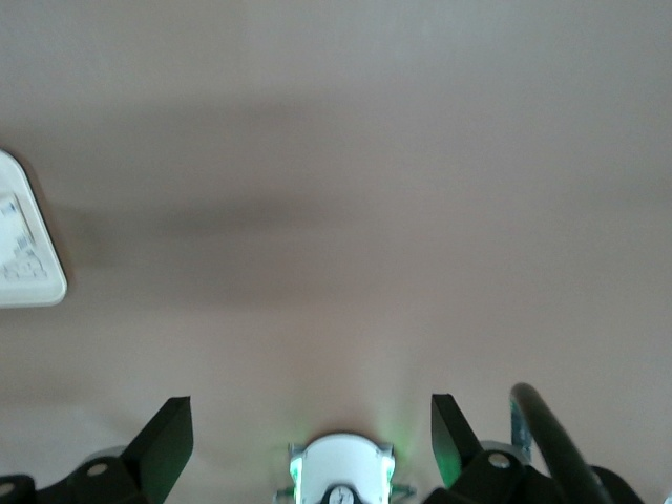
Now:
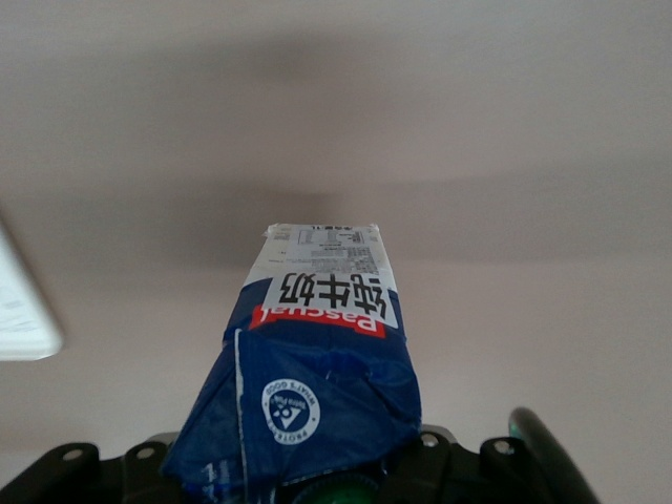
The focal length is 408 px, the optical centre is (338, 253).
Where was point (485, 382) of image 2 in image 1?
[427, 313]
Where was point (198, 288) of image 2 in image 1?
[194, 232]
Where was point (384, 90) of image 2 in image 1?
[342, 70]
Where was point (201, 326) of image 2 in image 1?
[194, 267]
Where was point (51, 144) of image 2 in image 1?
[82, 107]
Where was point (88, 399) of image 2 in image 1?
[86, 346]
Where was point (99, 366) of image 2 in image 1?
[99, 311]
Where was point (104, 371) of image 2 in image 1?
[104, 315]
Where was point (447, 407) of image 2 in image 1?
[398, 339]
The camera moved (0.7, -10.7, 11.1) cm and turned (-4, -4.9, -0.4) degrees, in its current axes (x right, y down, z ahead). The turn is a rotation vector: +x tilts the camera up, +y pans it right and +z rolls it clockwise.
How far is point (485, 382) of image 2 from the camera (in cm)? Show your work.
In image 1: (427, 313)
Lens distortion: small
Corrected for the turn = (427, 313) rotated by (4, 4.9, 0.4) degrees = (463, 286)
Disparity in y = 286 - 382 = -96 px
Pixels from centre = 286 - 253 = 33 px
Depth = (focal length * move down - pixels from centre * move ahead) / disparity = (408 * (-10.7) - 33 * 11.1) / (-96) = (-4365.6 - 366.3) / (-96) = -4731.9 / (-96) = 49.3 cm
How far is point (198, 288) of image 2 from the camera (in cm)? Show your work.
In image 1: (194, 232)
Lens distortion: small
Corrected for the turn = (194, 232) rotated by (4, 4.9, 0.4) degrees = (232, 203)
Disparity in y = 203 - 288 = -85 px
Pixels from centre = 203 - 253 = -50 px
Depth = (focal length * move down - pixels from centre * move ahead) / disparity = (408 * (-10.7) - (-50) * 11.1) / (-85) = (-4365.6 - (-555)) / (-85) = -3810.6 / (-85) = 44.8 cm
